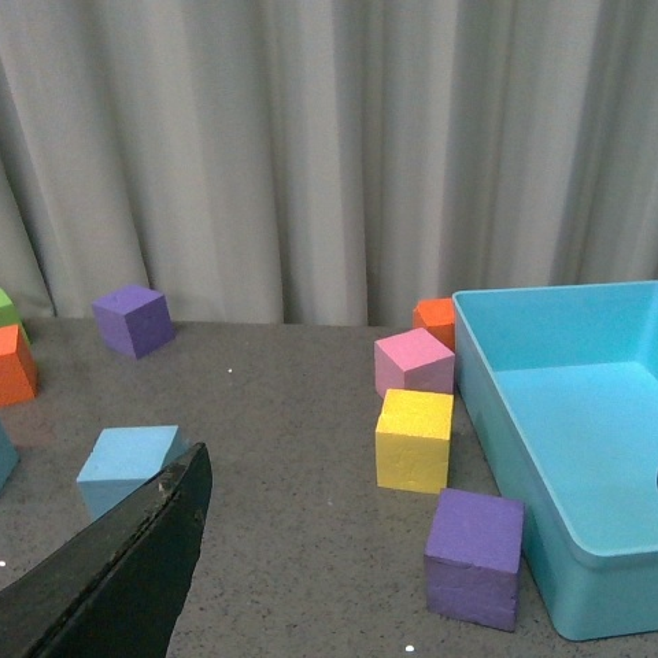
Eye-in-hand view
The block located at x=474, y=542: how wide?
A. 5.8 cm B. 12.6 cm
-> A. 5.8 cm
